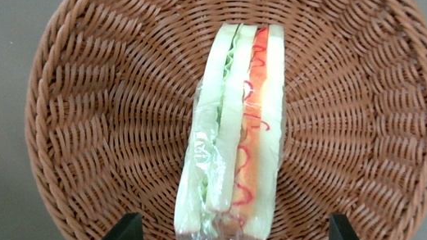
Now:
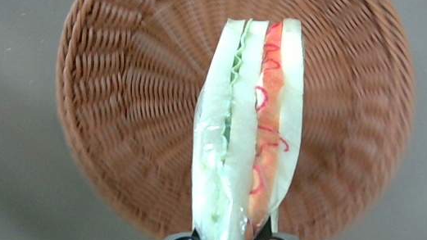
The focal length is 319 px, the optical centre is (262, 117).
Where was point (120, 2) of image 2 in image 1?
[120, 7]
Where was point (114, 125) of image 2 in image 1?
[93, 152]
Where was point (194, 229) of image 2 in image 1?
on the gripper
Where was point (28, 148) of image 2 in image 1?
out of view
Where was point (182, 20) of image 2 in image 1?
[189, 36]
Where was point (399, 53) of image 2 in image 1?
out of view
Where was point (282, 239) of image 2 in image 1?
on the gripper
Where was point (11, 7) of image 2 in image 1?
out of view
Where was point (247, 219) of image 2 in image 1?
moved
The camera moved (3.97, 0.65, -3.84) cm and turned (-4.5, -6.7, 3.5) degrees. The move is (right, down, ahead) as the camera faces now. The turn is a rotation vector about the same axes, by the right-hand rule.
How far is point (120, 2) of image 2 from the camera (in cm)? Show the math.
In image 1: (120, 7)
Lens distortion: small
With the camera's turn undone = (120, 7) rotated by (4.5, 6.7, -3.5) degrees = (152, -8)
Shift in x = 152 - 120 = 32 px
Pixels from centre = 152 - 262 = -110 px
Depth = (focal length * move right - pixels from centre * move ahead) / shift = (319 * 3.97 - (-110) * (-3.84)) / 32 = (1266.43 - 422.4) / 32 = 844.03 / 32 = 26.4 cm
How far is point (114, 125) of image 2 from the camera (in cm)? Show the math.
In image 1: (93, 152)
Lens distortion: small
With the camera's turn undone = (93, 152) rotated by (4.5, 6.7, -3.5) degrees = (141, 134)
Shift in x = 141 - 114 = 27 px
Pixels from centre = 141 - 262 = -121 px
Depth = (focal length * move right - pixels from centre * move ahead) / shift = (319 * 3.97 - (-121) * (-3.84)) / 27 = (1266.43 - 464.64) / 27 = 801.79 / 27 = 29.7 cm
